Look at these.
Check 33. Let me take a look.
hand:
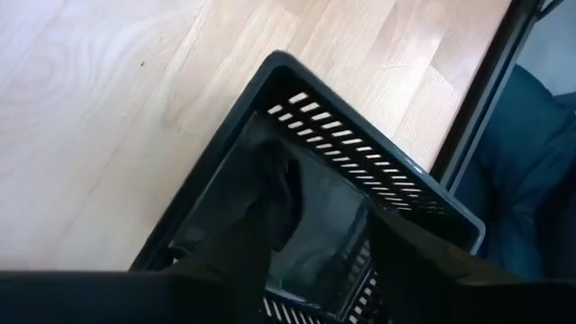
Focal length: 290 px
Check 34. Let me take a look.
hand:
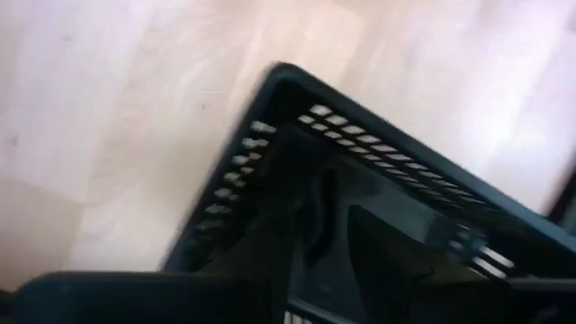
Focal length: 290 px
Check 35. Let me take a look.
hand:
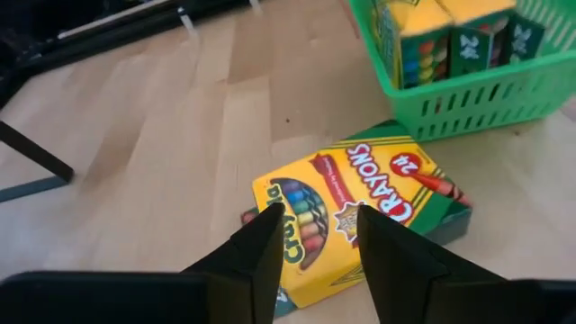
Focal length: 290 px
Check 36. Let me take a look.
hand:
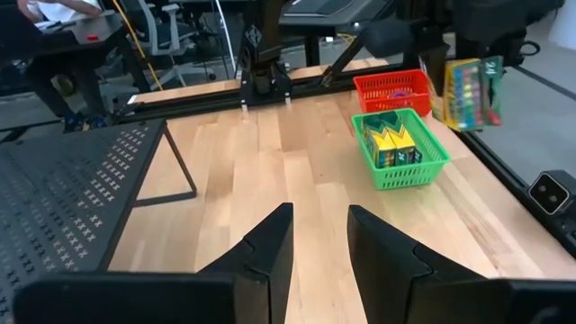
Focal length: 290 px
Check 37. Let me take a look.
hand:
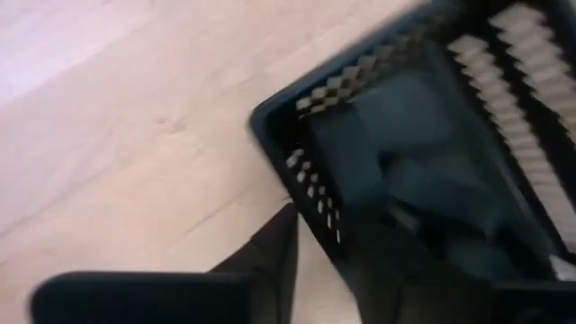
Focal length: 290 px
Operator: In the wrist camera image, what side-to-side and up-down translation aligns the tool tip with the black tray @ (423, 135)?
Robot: 5.3 centimeters right, then 2.1 centimeters up
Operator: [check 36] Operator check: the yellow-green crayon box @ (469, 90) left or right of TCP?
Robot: right
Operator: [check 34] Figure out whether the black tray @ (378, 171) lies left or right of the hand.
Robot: right
